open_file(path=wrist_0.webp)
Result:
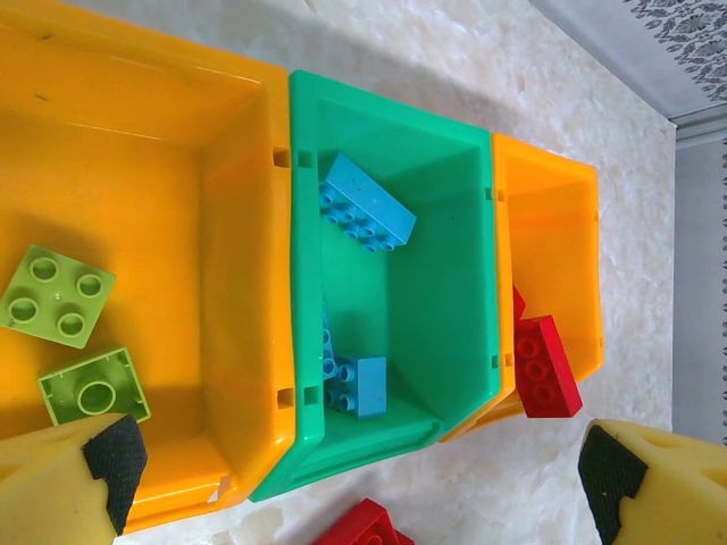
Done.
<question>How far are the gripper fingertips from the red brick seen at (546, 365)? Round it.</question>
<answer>Approximately 0.23 m.</answer>
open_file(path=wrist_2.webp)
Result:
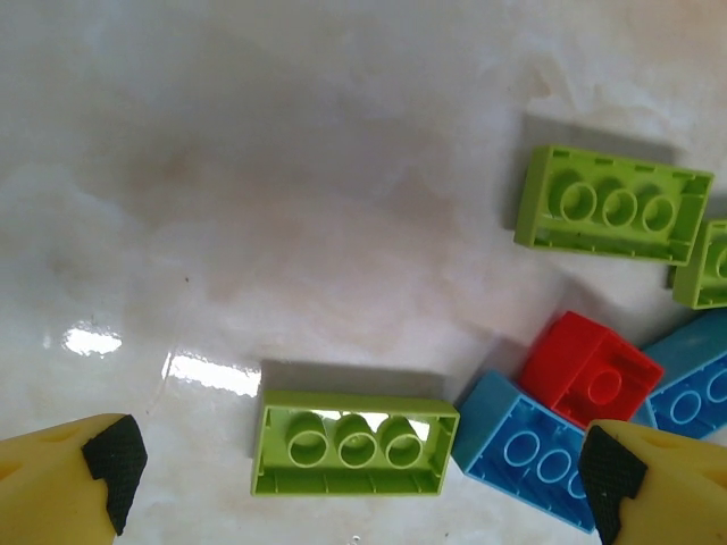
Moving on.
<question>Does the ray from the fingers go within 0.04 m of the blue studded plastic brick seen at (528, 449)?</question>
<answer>no</answer>
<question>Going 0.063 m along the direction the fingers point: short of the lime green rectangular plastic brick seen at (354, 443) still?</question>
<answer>no</answer>
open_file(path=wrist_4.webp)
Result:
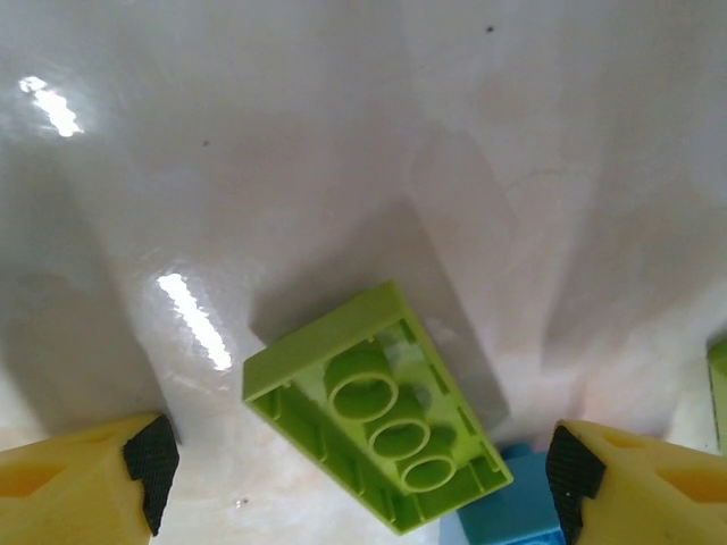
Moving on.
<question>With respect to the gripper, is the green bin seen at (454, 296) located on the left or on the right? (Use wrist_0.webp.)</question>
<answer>Going by the photo, right.</answer>
